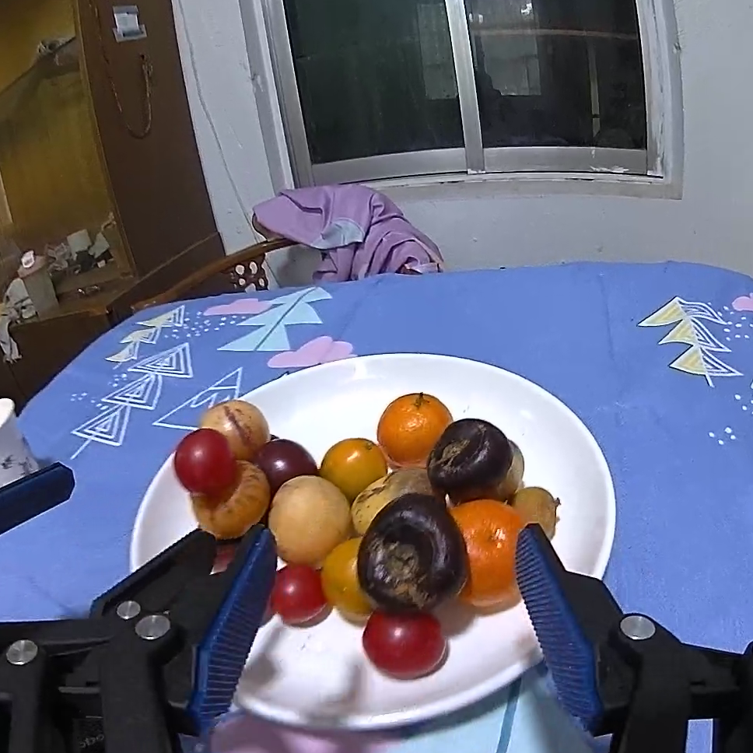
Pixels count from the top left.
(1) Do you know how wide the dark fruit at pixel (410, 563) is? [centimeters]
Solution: About 4.0cm, judging by the image.
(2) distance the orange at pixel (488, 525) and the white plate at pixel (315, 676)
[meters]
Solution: Somewhere around 0.100m.
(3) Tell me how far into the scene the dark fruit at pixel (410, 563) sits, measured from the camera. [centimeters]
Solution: Looks like 16.8cm.
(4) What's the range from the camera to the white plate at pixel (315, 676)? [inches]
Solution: 7.2in from the camera.
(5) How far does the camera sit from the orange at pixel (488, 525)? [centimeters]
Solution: Depth: 19.2cm.
